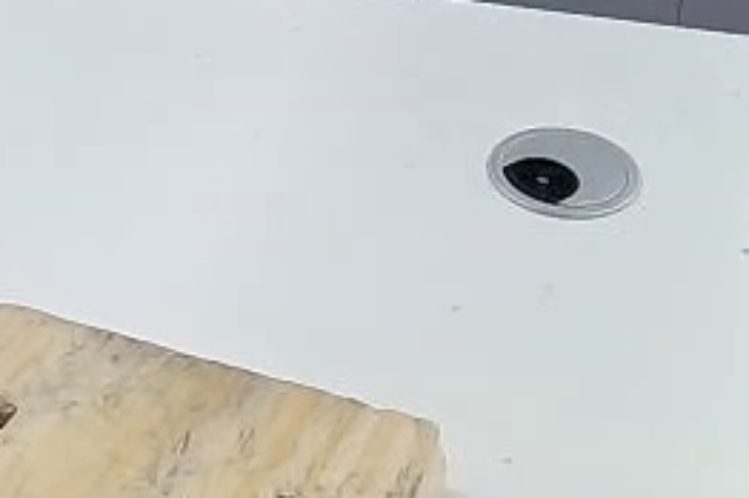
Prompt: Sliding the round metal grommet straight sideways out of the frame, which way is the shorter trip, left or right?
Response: Right.

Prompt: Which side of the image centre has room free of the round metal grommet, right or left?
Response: Left.

